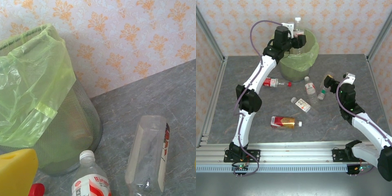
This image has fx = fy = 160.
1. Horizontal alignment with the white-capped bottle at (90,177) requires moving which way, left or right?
Left.
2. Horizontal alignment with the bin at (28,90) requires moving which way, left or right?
Left.
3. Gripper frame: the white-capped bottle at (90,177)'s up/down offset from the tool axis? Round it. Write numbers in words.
Eighteen centimetres down.
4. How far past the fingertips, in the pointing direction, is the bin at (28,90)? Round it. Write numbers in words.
Fourteen centimetres.
